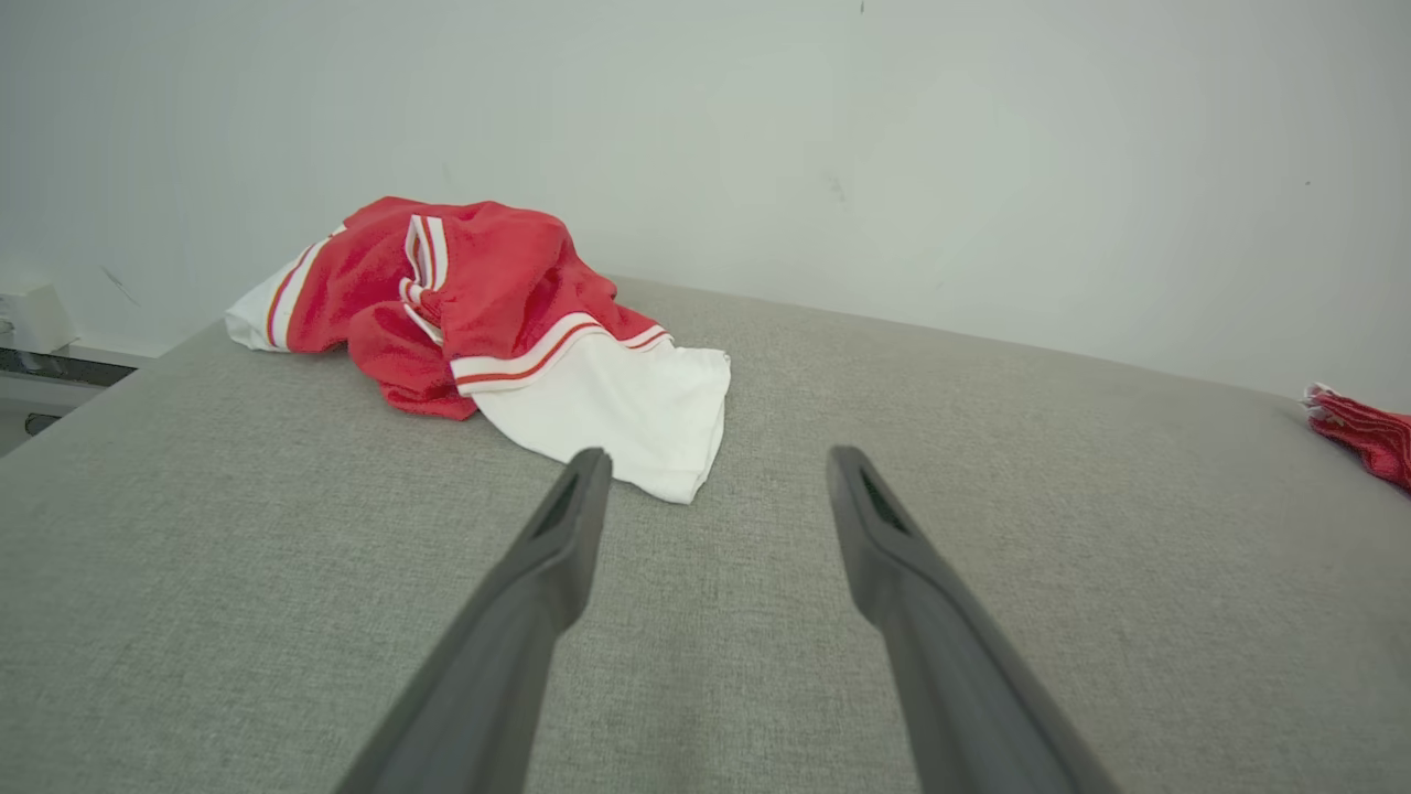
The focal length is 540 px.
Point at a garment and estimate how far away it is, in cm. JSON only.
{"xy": [482, 323], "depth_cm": 25.6}
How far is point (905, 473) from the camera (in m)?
0.280
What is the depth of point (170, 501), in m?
0.210
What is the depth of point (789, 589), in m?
0.217
